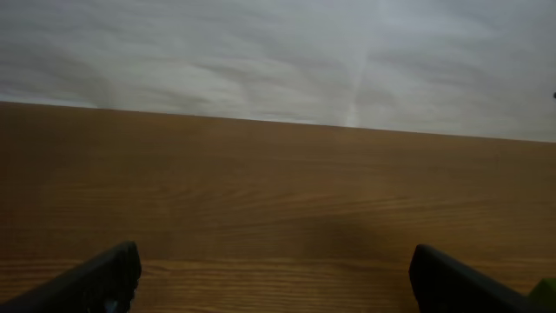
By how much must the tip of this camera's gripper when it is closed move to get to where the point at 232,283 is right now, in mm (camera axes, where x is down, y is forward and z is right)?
(90, 183, -39)

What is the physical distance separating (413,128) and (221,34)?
499mm

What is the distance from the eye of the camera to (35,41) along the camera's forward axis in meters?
0.518

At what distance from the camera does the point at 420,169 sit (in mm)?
534

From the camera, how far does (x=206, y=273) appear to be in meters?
0.286

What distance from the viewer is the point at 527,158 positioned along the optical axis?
64.2cm

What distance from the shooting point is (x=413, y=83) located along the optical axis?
630mm

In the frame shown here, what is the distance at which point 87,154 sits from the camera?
0.444 m

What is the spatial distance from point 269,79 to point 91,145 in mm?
357

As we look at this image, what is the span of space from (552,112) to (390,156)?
1.618 feet

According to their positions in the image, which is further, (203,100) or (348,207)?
(203,100)

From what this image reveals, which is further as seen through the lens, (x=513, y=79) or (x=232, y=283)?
(x=513, y=79)

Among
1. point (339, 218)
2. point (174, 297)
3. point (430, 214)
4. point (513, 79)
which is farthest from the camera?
point (513, 79)

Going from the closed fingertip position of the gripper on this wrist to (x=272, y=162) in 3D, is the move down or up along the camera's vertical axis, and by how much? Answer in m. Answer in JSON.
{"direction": "up", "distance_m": 0.027}

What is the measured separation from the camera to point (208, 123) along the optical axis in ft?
1.960

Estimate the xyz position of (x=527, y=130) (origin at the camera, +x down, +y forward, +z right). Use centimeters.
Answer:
(-6.8, 72.4, 66.5)

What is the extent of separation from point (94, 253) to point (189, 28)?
1.394ft

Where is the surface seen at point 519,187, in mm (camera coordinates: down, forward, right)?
(56, 522, 462)

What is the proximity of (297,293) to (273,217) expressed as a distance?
0.110 meters

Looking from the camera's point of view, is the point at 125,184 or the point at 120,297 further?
the point at 125,184

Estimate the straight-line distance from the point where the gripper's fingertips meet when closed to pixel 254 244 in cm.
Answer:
24.1

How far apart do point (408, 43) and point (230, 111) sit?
1.326 feet

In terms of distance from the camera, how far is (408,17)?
1.832ft

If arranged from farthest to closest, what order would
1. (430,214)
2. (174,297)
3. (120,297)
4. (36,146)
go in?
(36,146), (430,214), (174,297), (120,297)

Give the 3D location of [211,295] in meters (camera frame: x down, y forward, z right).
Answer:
(0.131, 0.266, -0.057)

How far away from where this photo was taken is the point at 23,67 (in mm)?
539

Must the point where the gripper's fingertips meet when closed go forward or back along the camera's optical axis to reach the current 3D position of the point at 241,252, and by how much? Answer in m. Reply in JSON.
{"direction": "forward", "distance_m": 0.218}
